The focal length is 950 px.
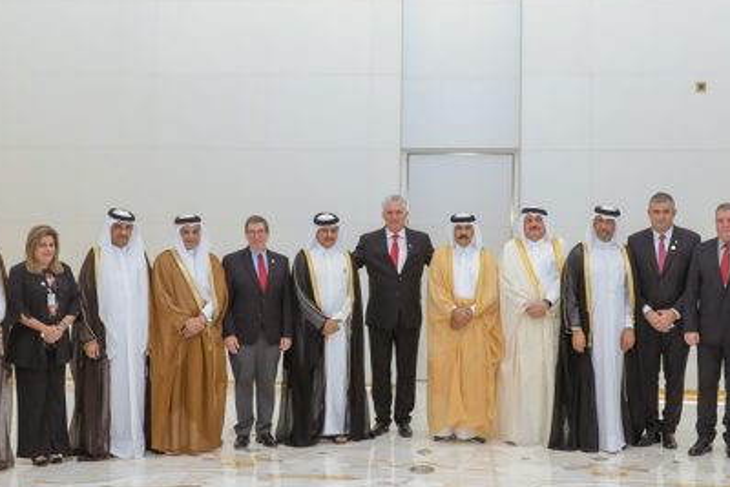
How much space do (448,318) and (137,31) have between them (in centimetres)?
459

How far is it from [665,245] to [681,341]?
63 centimetres

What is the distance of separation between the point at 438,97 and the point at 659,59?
2.02 m

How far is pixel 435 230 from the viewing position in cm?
893

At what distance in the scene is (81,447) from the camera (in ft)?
18.2

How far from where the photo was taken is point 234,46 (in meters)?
8.96

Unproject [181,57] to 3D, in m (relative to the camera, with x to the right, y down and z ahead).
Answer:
(-1.66, -1.69, 9.02)

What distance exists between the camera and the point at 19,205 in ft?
29.9

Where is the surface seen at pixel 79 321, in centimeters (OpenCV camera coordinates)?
(-164, 46, 561)

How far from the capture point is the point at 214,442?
18.8 feet

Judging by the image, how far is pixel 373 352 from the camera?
635 cm

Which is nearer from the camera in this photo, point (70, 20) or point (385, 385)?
point (385, 385)

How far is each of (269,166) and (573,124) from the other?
9.18 ft

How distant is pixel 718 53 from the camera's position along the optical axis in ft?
27.7

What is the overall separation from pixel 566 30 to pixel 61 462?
18.7 ft

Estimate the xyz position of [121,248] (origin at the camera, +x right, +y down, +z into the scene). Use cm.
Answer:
(-144, 4, 581)

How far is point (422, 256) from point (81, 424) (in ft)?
7.85

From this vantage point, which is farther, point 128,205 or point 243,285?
point 128,205

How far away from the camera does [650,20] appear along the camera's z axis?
8.56 metres

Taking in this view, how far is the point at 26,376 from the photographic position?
5.42m

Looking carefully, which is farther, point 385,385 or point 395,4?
point 395,4
